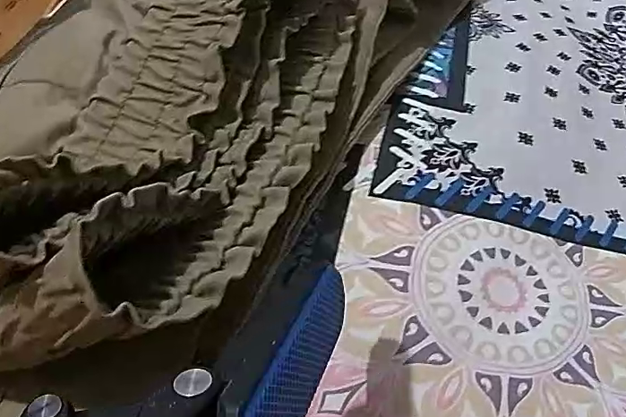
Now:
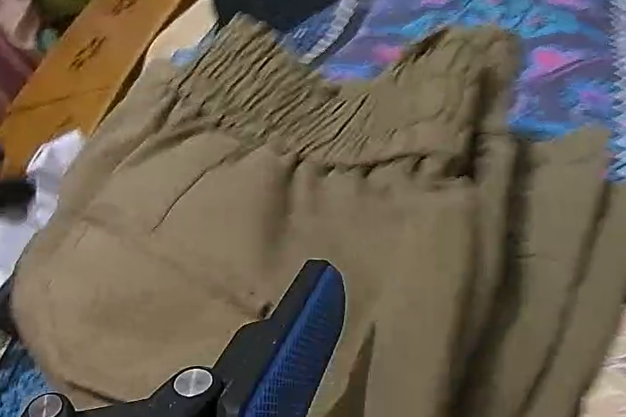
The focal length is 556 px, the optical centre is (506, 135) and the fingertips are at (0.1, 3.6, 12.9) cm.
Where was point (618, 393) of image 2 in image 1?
[367, 294]
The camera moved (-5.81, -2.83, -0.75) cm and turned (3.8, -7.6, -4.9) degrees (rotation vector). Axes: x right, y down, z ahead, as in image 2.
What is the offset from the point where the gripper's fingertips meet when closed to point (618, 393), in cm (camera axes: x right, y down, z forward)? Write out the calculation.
Match in image 1: (367, 294)
Lens distortion: too large to triangulate
Depth ≈ 15.7 cm
Right of the camera ≈ 3.5 cm
Down from the camera ≈ 8.0 cm
From the fingertips = (right, down, depth) - fingertips = (3.5, 8.0, 15.7) - (0.1, 3.6, 12.9) = (3.4, 4.4, 2.8) cm
Between the fingers? no
